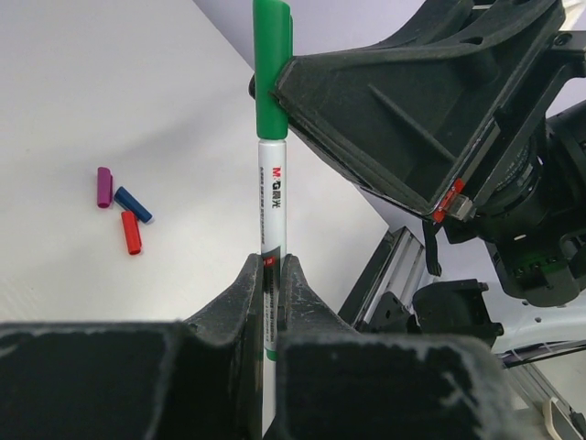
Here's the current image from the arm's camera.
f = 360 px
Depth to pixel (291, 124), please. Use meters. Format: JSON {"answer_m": 0.130}
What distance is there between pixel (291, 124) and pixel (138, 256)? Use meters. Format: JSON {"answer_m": 0.256}
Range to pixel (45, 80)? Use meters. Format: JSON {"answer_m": 0.368}
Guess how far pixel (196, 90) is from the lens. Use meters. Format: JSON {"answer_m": 0.516}
